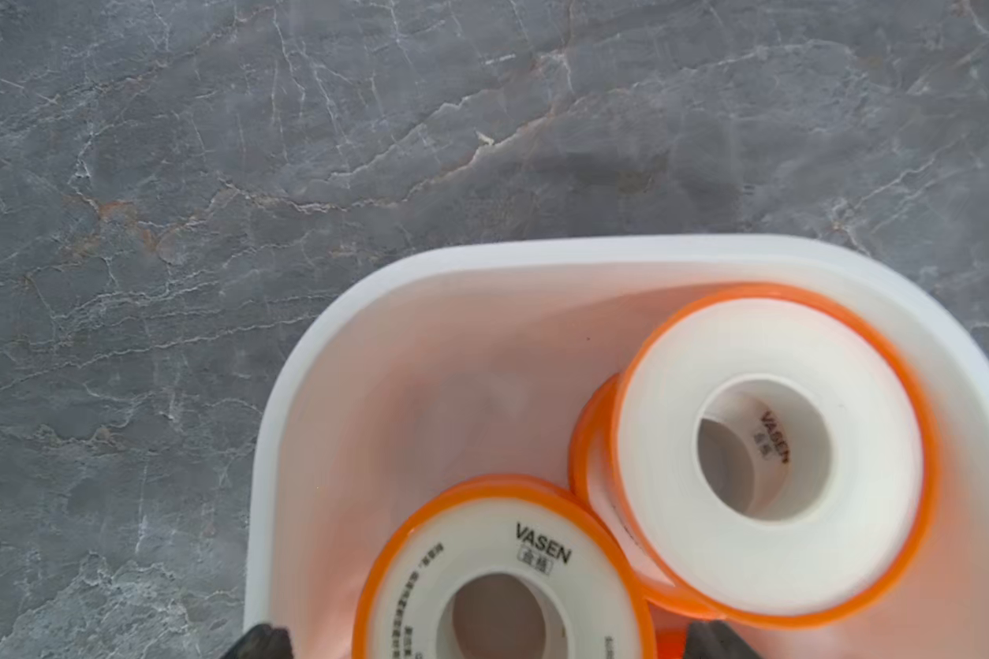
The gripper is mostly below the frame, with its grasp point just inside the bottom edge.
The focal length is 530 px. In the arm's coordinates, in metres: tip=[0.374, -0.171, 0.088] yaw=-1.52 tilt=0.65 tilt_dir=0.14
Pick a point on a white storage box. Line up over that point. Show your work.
White storage box: pixel (435, 385)
Where the gripper would land: (496, 589)
Offset right in the picture ≈ -0.022 m
Offset up in the picture ≈ 0.052 m
Picture right, in the arm's axes = (cos(yaw), sin(yaw)) = (cos(-1.52), sin(-1.52)) = (0.051, -0.999)
Picture up, in the arm's axes = (-sin(yaw), cos(yaw)) = (0.999, 0.051)
Move = offset right × picture right + offset up × picture up = -0.022 × (0.051, -0.999) + 0.052 × (0.999, 0.051) = (0.051, 0.025) m
Target = tip + move = (0.374, -0.171) + (0.051, 0.025) = (0.425, -0.146) m
Length of the move = √(0.051² + 0.025²) = 0.057 m
Already lined up (within 0.02 m)? 0.057 ≥ 0.02, so no
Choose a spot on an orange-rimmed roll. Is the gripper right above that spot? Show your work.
Orange-rimmed roll: pixel (498, 657)
Where the gripper would land: (496, 589)
Offset right in the picture ≈ 0.000 m
Offset up in the picture ≈ -0.016 m
Picture right, in the arm's axes = (cos(yaw), sin(yaw)) = (cos(-1.52), sin(-1.52)) = (0.051, -0.999)
Picture up, in the arm's axes = (-sin(yaw), cos(yaw)) = (0.999, 0.051)
Move = offset right × picture right + offset up × picture up = 0.000 × (0.051, -0.999) + (-0.016) × (0.999, 0.051) = (-0.016, -0.001) m
Target = tip + move = (0.374, -0.171) + (-0.016, -0.001) = (0.358, -0.172) m
Length of the move = √((-0.016)² + (-0.001)²) = 0.016 m
Lined up (within 0.02 m)? 0.016 < 0.02, so yes
